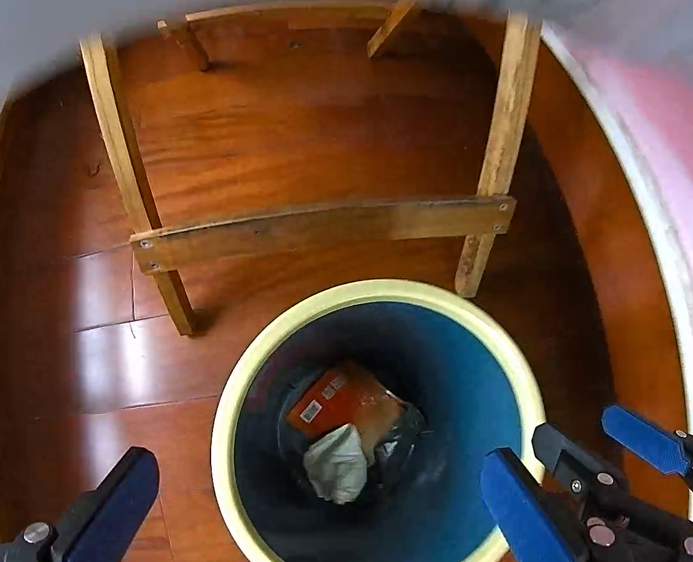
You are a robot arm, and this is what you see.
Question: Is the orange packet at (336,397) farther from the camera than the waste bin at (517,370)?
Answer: Yes.

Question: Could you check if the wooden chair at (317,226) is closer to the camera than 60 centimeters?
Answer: Yes.

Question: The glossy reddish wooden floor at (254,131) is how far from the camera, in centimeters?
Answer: Roughly 58.9 centimeters.

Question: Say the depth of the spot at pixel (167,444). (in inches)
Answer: Roughly 17.2 inches.

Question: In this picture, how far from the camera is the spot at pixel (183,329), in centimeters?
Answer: Roughly 46.3 centimeters.

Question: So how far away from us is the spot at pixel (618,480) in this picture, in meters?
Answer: Roughly 0.092 meters.

